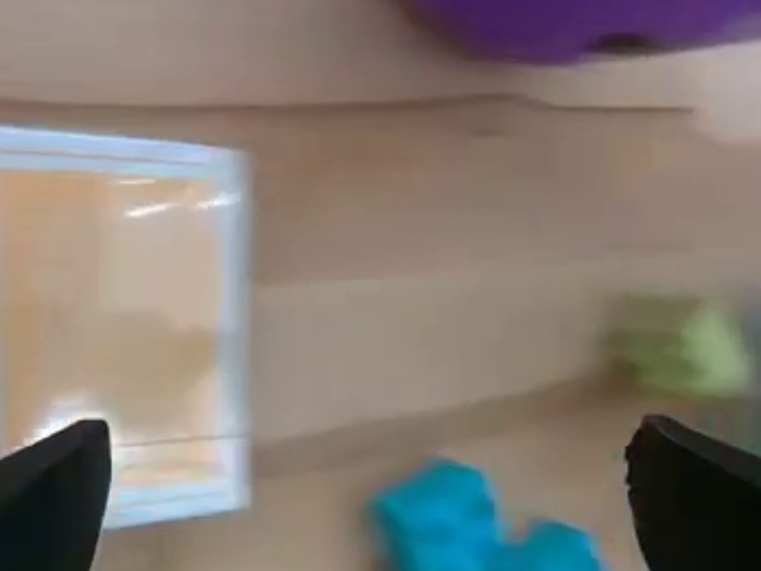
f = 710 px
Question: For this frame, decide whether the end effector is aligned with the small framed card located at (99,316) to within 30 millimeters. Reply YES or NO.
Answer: NO

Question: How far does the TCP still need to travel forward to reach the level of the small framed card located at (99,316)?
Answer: Approx. 57 millimeters

